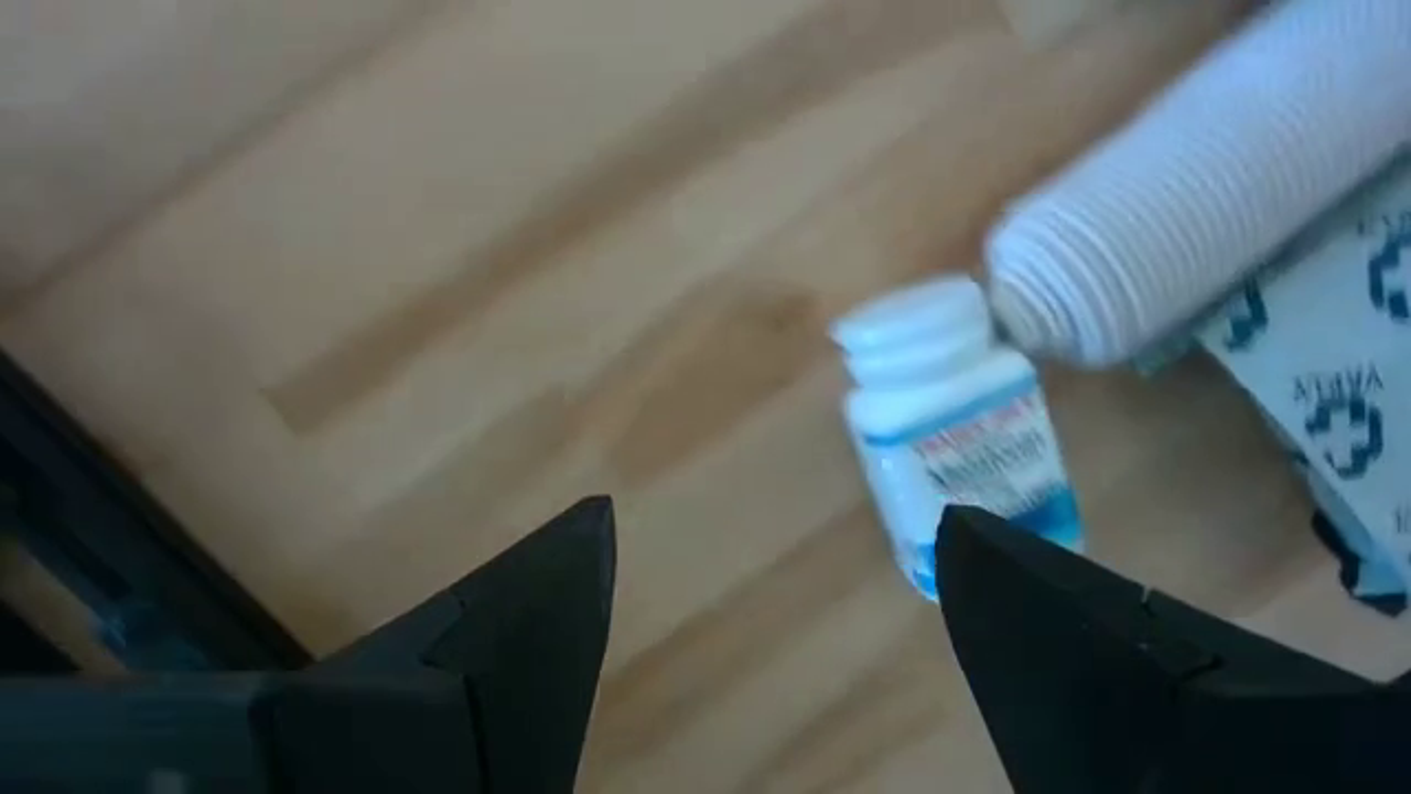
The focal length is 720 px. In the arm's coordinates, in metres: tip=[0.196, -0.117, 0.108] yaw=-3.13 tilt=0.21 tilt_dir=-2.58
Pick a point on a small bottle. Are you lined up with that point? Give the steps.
Small bottle: pixel (942, 406)
Spot straight below the gripper: (676, 379)
Error right in the picture ≈ 0.067 m
Error up in the picture ≈ -0.002 m
Picture right, in the arm's axes = (cos(yaw), sin(yaw)) = (cos(-3.13), sin(-3.13)) = (-1.000, -0.012)
Picture up, in the arm's axes = (-sin(yaw), cos(yaw)) = (0.012, -1.000)
Move = error right * picture right + error up * picture up = 0.067 * (-1.000, -0.012) + (-0.002) * (0.012, -1.000) = (-0.067, 0.001) m
New position = tip + move = (0.196, -0.117) + (-0.067, 0.001) = (0.129, -0.116) m
Distance to move = sqrt((-0.067)^2 + 0.001^2) = 0.067 m
Lined up (within 0.02 m)? 0.067 >= 0.02, so no
